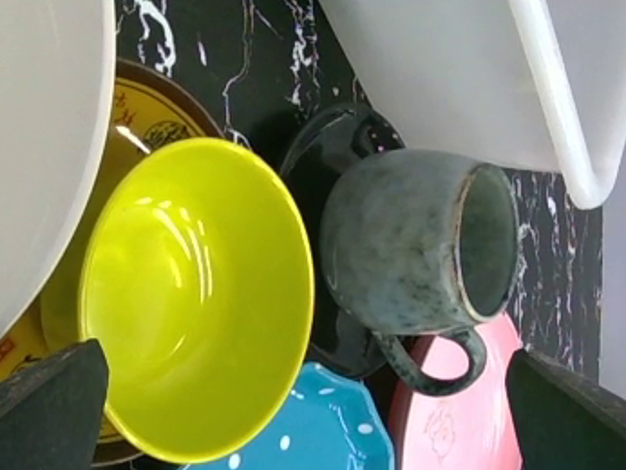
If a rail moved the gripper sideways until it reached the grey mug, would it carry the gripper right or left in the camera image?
Right.

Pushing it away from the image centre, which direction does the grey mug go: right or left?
Right.

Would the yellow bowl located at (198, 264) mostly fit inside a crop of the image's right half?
No.

